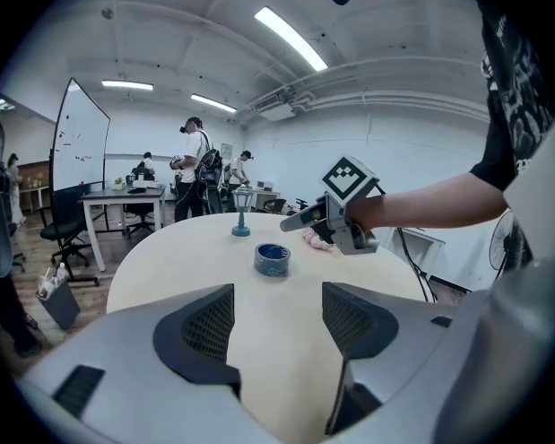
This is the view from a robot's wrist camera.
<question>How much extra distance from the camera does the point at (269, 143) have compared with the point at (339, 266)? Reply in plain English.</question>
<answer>Around 3.74m deeper.</answer>
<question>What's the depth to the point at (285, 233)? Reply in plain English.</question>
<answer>The depth is 0.60m.</answer>
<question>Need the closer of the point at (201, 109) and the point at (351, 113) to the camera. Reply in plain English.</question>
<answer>The nearer one is the point at (351, 113).</answer>
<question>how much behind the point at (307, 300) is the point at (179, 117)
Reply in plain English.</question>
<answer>Roughly 2.77m.</answer>
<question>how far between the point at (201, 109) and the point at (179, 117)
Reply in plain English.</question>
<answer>The distance is about 0.75m.</answer>
